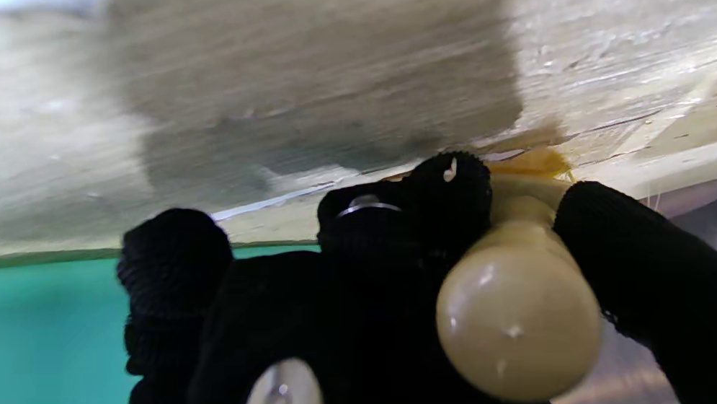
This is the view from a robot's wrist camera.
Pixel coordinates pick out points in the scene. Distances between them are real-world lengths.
Q1. How far is pixel column 680, row 77 from pixel column 290, row 146?
A1. 0.095 m.

Q2. Please estimate how far pixel column 590, row 58 lies from pixel column 72, row 249.
A2. 0.146 m.

Q3. Taking pixel column 208, row 191 as the reference, how far behind it is pixel column 661, row 139 in depth?
A3. 0.057 m.

Q4. From this vantage point, how far off is pixel column 82, row 251?
A4. 0.126 m.

Q5. In this picture, how far from the camera is pixel column 590, row 58?
A5. 0.072 m.

Q6. Let me know the depth of pixel column 680, row 77.
A6. 0.092 m.

Q7. Between pixel column 72, row 249 and pixel column 290, row 146, which is further from where the shot was taken?
A7. Pixel column 72, row 249.

Q8. How far is pixel column 661, row 139 to pixel column 208, row 191?
A8. 0.173 m.

